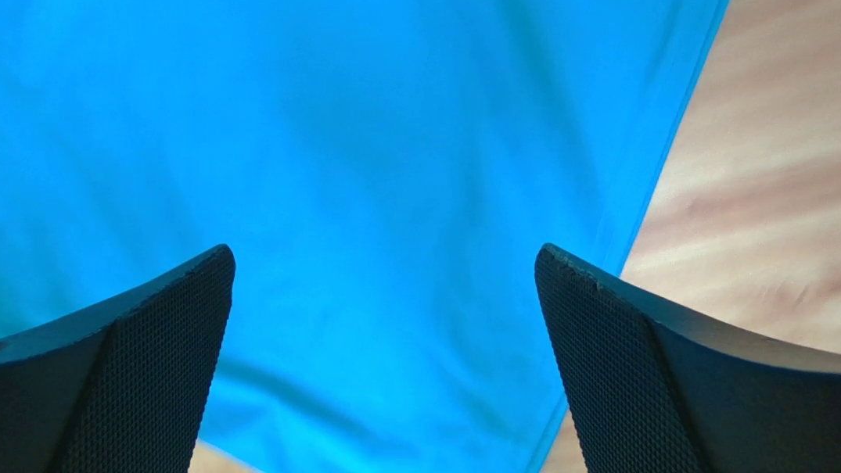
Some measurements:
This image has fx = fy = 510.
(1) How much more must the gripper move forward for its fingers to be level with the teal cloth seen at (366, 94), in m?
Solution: ~0.138 meters
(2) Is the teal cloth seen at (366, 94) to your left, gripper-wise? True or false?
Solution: true
